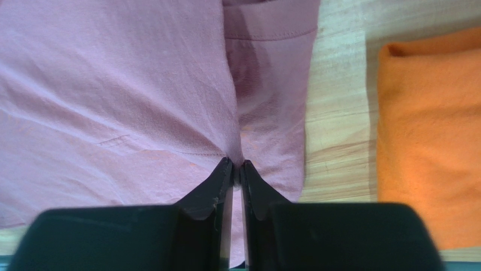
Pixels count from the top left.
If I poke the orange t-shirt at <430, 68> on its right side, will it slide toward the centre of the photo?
yes
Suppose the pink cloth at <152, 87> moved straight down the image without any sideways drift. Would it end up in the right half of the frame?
no
